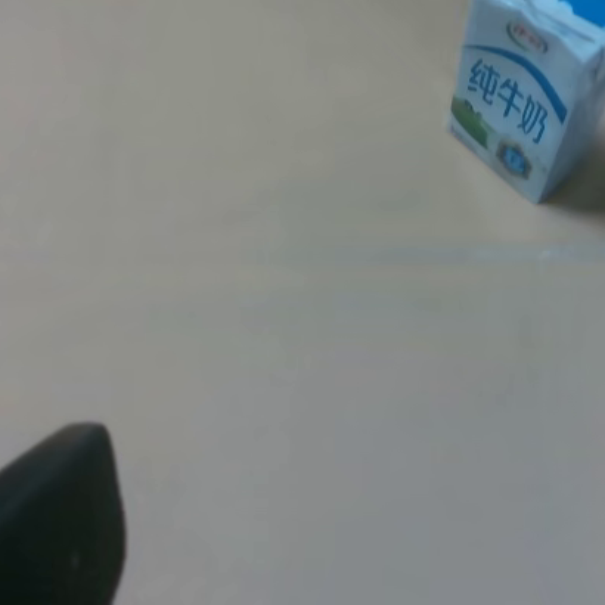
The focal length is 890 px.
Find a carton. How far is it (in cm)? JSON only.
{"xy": [543, 74], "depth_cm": 38.5}
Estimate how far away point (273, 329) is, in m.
0.413
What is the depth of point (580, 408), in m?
0.407
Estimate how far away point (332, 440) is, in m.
0.391
